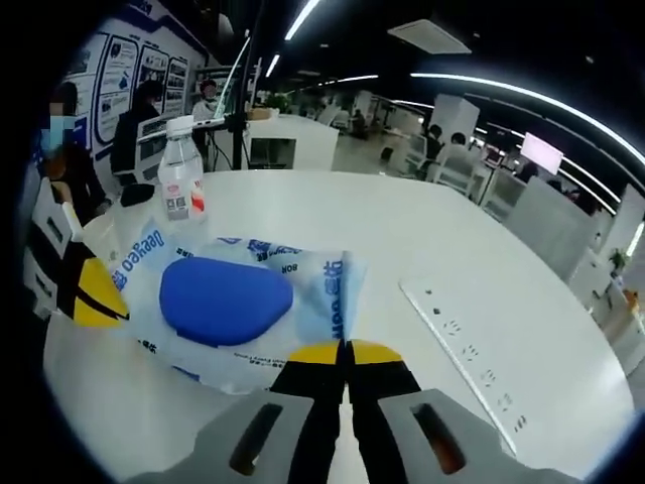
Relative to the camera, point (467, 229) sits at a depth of 49.7cm.
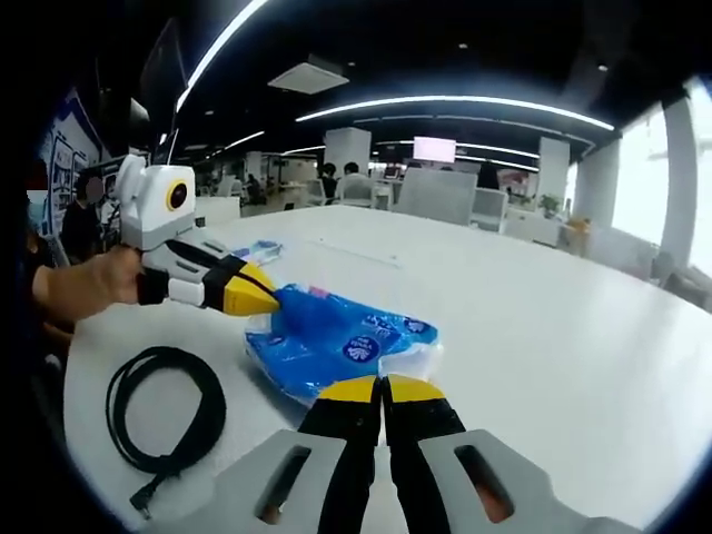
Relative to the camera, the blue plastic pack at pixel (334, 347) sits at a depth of 15.7cm.
